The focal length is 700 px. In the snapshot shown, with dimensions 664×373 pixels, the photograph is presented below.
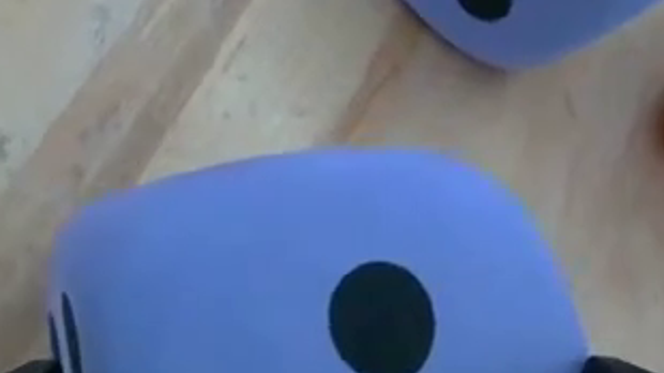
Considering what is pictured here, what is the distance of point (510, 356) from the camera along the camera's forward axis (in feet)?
0.352

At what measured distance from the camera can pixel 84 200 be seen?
0.530ft

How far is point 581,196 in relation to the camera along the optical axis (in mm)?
227

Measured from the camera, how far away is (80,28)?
0.172 m

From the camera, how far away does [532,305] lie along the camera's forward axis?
0.365ft

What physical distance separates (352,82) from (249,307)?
11.5cm

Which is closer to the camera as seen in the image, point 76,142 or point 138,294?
point 138,294

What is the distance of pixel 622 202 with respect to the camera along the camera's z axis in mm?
234

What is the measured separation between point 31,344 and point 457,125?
13.4 centimetres

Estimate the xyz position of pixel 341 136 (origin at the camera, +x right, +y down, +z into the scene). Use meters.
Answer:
(0.002, -0.013, 0.196)

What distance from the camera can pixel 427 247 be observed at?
0.108m

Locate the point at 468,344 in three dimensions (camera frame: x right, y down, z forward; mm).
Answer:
(20, 24, 106)

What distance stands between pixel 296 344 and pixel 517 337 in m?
0.035

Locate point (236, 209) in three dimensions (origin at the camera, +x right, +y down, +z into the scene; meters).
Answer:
(-0.014, 0.003, 0.102)

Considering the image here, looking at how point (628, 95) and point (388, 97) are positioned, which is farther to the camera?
point (628, 95)

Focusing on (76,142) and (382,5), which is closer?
(76,142)

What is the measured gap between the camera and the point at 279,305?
0.098 metres

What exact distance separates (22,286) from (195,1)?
87 millimetres

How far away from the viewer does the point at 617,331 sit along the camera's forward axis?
0.723ft

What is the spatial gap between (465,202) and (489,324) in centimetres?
1.9

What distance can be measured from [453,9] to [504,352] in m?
0.125

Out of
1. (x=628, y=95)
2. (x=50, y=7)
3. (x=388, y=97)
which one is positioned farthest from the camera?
(x=628, y=95)

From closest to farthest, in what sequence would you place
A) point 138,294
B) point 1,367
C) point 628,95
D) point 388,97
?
point 138,294
point 1,367
point 388,97
point 628,95
